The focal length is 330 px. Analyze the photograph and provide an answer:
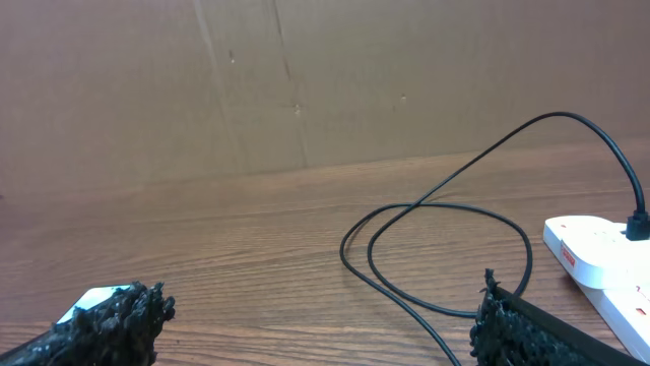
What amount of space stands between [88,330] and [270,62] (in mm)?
578

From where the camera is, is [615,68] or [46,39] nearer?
[615,68]

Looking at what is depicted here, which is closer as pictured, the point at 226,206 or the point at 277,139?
the point at 226,206

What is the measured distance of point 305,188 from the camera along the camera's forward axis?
583 millimetres

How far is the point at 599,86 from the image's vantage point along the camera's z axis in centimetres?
51.7

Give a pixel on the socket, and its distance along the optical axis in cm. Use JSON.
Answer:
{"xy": [599, 253], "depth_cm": 26.1}

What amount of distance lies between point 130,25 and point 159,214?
1.147 feet

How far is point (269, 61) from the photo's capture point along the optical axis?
588 millimetres

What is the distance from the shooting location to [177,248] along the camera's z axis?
1.579 feet

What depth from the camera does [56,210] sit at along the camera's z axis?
705mm

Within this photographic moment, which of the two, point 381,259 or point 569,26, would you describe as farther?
point 569,26

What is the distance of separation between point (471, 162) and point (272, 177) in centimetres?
36.1

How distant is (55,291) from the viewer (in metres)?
0.440

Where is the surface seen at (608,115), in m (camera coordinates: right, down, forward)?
(0.467, -0.108, 0.532)

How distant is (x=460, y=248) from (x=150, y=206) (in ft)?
1.809

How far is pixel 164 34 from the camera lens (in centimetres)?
59.6

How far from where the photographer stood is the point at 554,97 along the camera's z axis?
1.755ft

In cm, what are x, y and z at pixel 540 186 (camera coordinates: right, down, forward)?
(30.3, 0.7, 45.4)
